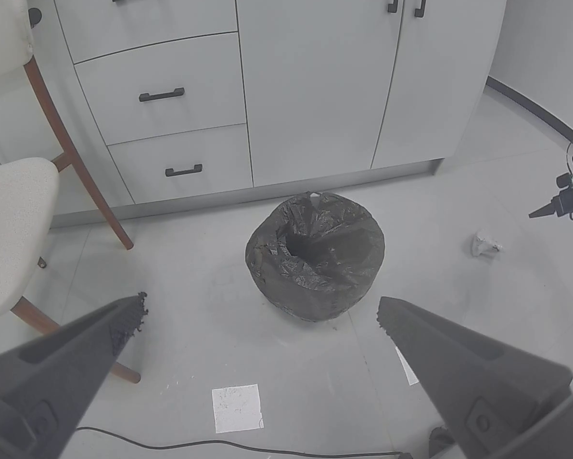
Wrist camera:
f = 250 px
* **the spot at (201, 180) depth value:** 26.9 in.
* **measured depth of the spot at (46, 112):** 13.1 in.
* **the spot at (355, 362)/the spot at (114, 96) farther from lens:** The spot at (355, 362).
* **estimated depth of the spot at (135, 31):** 13.4 in.
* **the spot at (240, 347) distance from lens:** 22.6 in.
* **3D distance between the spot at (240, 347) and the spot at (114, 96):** 25.7 in.
